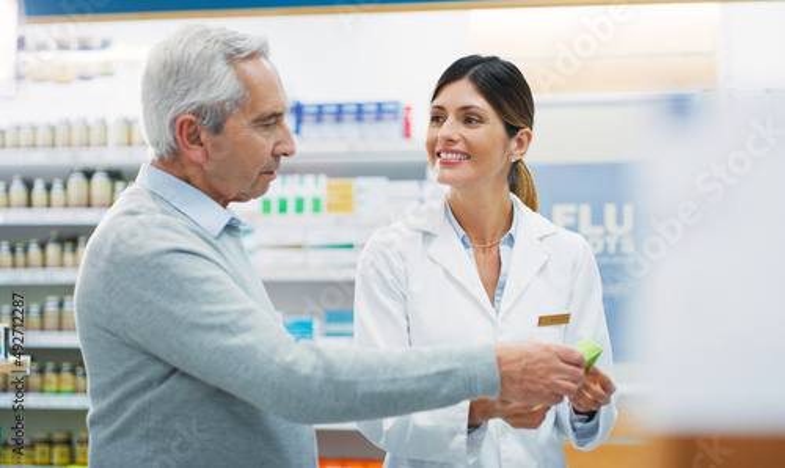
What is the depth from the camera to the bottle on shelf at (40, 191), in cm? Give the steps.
Edge pixels: (39, 178), (39, 207)
Real size across the view ≈ 19.1 cm
Size in the image = 207 − 178 = 29 px
Focal length ≈ 690 px
Distance = focal length × real size ÷ size in the image = 690 × 19.1 ÷ 29 = 454.4 cm
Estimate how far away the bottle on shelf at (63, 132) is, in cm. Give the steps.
Edge pixels: (63, 119), (62, 147)
Real size across the view ≈ 17.9 cm
Size in the image = √((63 − 62)² + (147 − 119)²) = 28 px
Distance = focal length × real size ÷ size in the image = 690 × 17.9 ÷ 28 = 441.1 cm
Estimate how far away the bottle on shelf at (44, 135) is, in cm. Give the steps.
Edge pixels: (44, 123), (44, 147)
Real size across the view ≈ 15.5 cm
Size in the image = 147 − 123 = 24 px
Distance = focal length × real size ÷ size in the image = 690 × 15.5 ÷ 24 = 445.6 cm
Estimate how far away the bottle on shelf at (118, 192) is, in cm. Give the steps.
Edge pixels: (127, 182), (112, 203)
Real size across the view ≈ 16.7 cm
Size in the image = √((127 − 112)² + (203 − 182)²) = 26 px
Distance = focal length × real size ÷ size in the image = 690 × 16.7 ÷ 26 = 443.2 cm
